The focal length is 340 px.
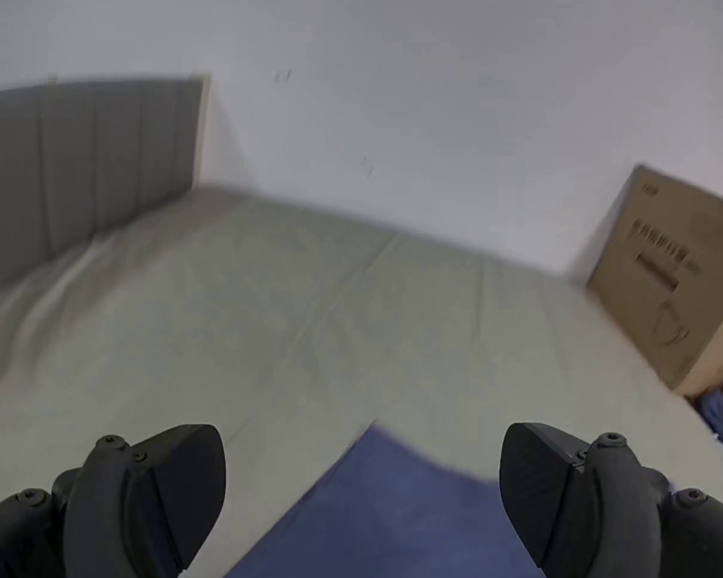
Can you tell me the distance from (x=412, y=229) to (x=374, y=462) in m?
0.87

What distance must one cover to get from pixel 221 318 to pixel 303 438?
25.3cm

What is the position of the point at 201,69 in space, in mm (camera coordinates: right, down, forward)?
(-552, -745, 911)

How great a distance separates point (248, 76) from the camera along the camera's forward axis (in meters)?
0.92

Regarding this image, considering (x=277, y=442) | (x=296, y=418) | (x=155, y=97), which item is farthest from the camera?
(x=155, y=97)

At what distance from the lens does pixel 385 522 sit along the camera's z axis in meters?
0.31

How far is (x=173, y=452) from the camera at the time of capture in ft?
0.24

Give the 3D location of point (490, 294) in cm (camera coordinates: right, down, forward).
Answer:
(33.0, 1.7, 82.7)

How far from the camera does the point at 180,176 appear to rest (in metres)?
0.95

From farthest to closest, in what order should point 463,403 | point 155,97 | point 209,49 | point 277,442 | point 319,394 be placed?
point 209,49 > point 155,97 > point 463,403 > point 319,394 > point 277,442

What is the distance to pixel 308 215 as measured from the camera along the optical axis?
1022 mm

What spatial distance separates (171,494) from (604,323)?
1115 mm

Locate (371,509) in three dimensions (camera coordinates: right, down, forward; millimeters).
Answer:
(10, 240, 319)

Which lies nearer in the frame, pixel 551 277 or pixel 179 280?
pixel 179 280

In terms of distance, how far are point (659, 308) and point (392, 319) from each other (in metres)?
0.81

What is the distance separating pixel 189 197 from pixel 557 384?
3.607 ft

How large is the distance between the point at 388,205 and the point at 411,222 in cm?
9.8

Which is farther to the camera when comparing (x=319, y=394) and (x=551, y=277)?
(x=551, y=277)

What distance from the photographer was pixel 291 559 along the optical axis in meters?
0.25

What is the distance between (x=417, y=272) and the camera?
83.8 centimetres

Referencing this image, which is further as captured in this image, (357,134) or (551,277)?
(551,277)

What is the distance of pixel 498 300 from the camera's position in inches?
31.90

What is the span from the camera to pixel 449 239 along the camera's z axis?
112.5 centimetres
